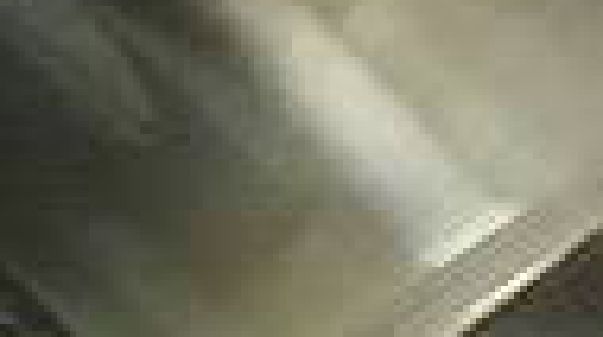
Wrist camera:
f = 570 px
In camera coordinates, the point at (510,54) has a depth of 4.0 inches.
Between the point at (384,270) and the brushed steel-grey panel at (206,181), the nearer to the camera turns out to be the brushed steel-grey panel at (206,181).
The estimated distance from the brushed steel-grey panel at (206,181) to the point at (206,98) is 0.6 inches.
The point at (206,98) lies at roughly 3.6 inches from the camera.
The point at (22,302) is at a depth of 4.3 inches.
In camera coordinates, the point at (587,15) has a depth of 4.0 inches.
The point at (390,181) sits 4.3 inches from the camera.
